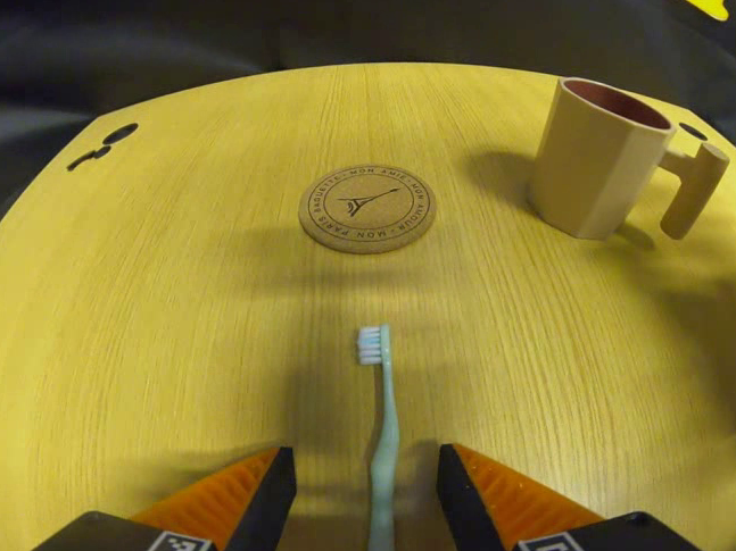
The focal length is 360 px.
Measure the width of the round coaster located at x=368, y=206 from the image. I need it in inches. 3.6 in
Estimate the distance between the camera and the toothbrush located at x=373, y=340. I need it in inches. 6.8 in
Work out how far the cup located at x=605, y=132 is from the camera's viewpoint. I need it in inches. 5.4 in
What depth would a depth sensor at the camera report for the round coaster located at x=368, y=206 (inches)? 9.2 in
